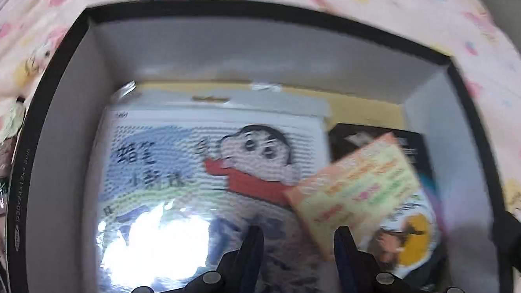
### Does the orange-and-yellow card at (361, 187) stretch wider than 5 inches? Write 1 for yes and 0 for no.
0

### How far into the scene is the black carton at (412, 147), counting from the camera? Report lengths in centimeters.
~19.6 centimeters

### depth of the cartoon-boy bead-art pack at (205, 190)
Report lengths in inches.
~5.3 inches

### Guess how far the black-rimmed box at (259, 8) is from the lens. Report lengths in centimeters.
~12.0 centimeters

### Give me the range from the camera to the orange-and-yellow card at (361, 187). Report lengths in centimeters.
~16.5 centimeters

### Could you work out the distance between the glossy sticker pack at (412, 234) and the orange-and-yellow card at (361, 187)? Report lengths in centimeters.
~5.7 centimeters

